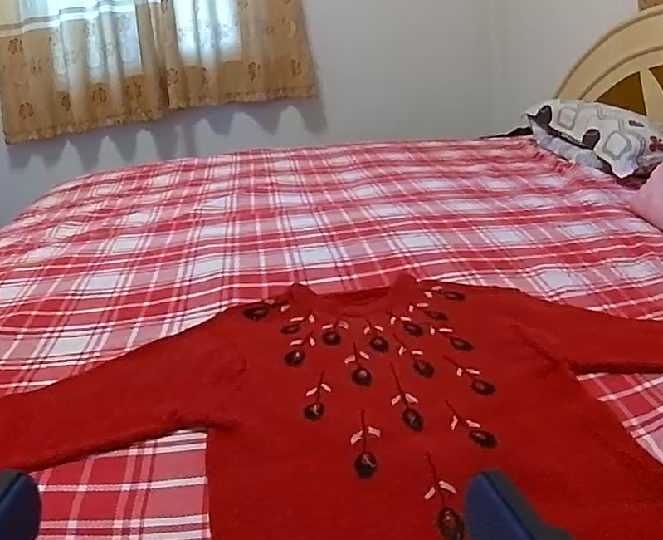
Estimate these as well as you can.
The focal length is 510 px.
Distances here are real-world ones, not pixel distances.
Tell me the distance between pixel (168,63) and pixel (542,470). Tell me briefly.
The 3D distance between pixel (168,63) and pixel (542,470) comes to 85.8in.
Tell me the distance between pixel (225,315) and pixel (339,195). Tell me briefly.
The 3D distance between pixel (225,315) and pixel (339,195) comes to 21.0in.
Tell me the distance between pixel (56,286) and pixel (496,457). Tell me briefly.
The 3D distance between pixel (56,286) and pixel (496,457) comes to 25.6in.
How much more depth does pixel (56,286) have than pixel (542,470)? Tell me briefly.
With pixel (542,470) set to zero depth, pixel (56,286) sits at 13.3in.
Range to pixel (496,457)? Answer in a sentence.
Seen from the camera, pixel (496,457) lies at a depth of 14.5in.
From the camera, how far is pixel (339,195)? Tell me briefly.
Looking through the camera, pixel (339,195) is about 41.7in away.
